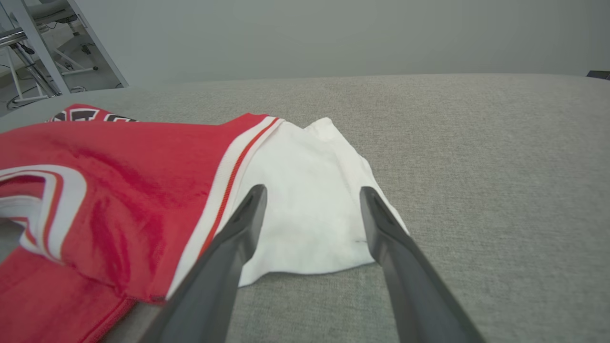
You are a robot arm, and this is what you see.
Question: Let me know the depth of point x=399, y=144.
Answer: about 193 millimeters

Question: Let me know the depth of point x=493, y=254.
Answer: about 123 millimeters

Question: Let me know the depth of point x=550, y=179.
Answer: about 153 millimeters

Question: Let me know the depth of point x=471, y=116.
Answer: about 212 millimeters

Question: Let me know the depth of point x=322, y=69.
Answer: about 529 millimeters

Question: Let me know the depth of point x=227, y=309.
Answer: about 66 millimeters

